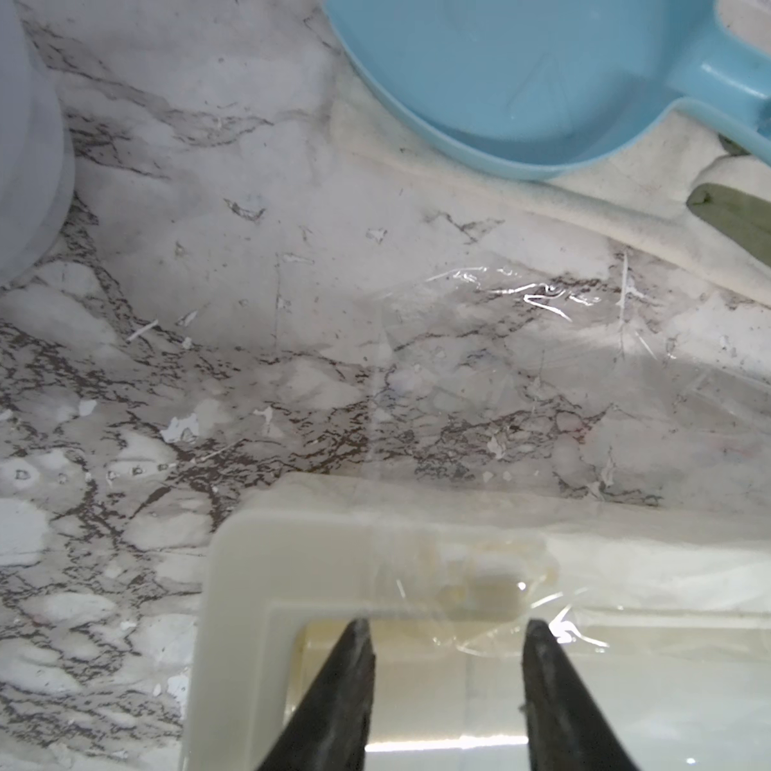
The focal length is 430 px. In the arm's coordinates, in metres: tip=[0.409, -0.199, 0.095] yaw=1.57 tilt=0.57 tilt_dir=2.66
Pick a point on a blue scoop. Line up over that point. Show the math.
Blue scoop: pixel (531, 87)
Spot straight below the gripper: (383, 534)
Gap right in the image ≈ 0.058 m
Gap up in the image ≈ 0.170 m
Image right, in the arm's axes = (cos(yaw), sin(yaw)) = (cos(1.57), sin(1.57)) = (0.001, 1.000)
Image up, in the arm's axes = (-sin(yaw), cos(yaw)) = (-1.000, 0.001)
Move = gap right * image right + gap up * image up = 0.058 * (0.001, 1.000) + 0.170 * (-1.000, 0.001) = (-0.170, 0.058) m
Target = tip + move = (0.409, -0.199) + (-0.170, 0.058) = (0.239, -0.141) m
Length of the move = sqrt((-0.170)^2 + 0.058^2) = 0.180 m
Lined up to begin with (within 0.02 m)? 0.180 >= 0.02, so no
